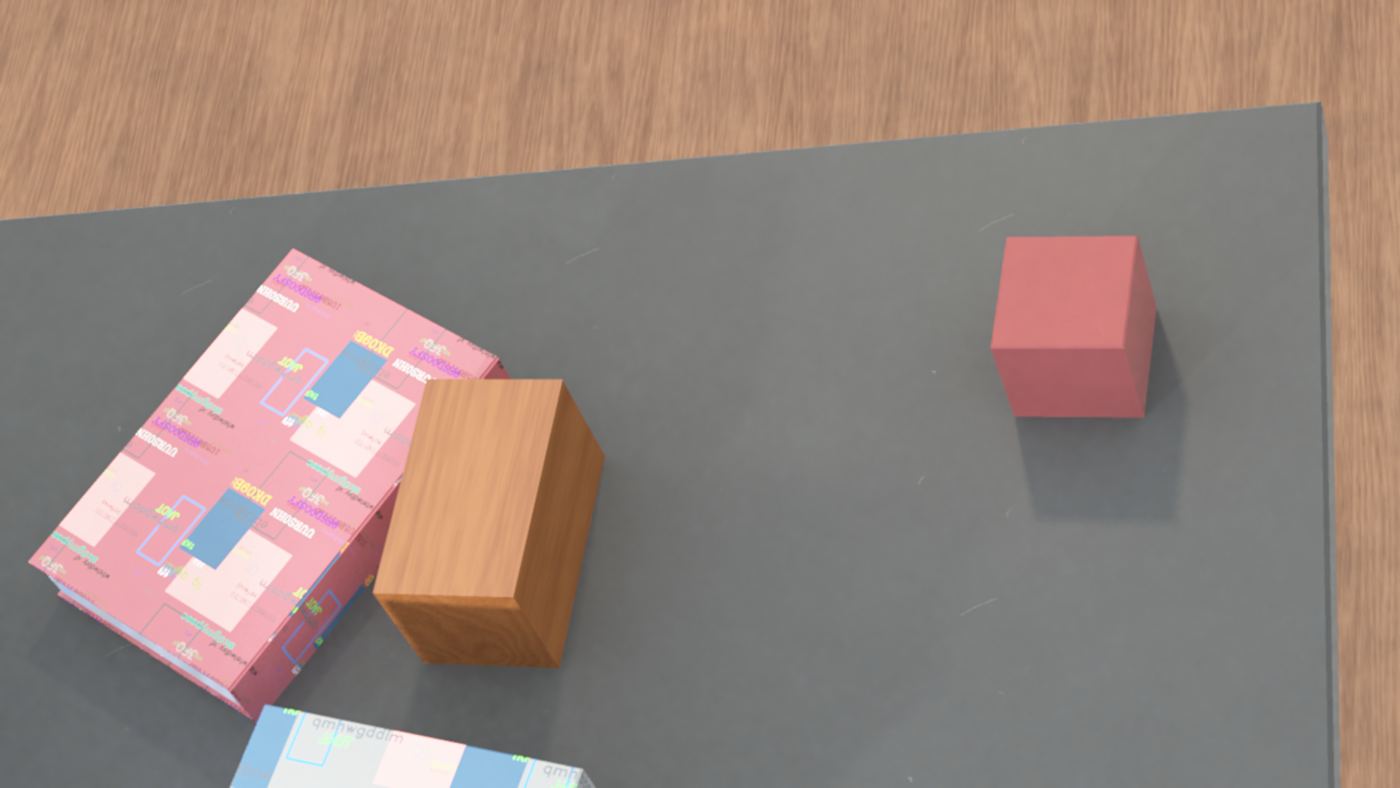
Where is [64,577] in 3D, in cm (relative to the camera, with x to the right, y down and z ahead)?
(-26.0, 7.5, 129.8)

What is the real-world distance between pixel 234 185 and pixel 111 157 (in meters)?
0.119

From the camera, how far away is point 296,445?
1303 millimetres

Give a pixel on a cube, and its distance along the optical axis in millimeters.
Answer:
(1074, 326), 1206 millimeters

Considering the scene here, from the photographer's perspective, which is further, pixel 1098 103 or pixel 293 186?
pixel 293 186

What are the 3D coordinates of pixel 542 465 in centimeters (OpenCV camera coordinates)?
(-6.1, 2.8, 122.8)

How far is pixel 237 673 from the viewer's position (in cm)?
125.0

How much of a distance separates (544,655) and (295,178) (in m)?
1.272

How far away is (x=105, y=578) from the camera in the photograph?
129.2 centimetres

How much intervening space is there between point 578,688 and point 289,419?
0.577 ft

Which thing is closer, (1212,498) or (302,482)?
(1212,498)

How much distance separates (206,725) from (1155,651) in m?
0.382

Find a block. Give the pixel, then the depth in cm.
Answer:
[491, 523], 122.0 cm

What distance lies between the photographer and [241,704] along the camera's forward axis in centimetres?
125.7

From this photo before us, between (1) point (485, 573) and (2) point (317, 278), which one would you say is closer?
(1) point (485, 573)

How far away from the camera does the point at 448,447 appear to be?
124.5 cm

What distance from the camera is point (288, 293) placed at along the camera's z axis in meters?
1.347

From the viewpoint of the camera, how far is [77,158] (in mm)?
2529

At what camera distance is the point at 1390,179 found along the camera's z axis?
218.9 centimetres
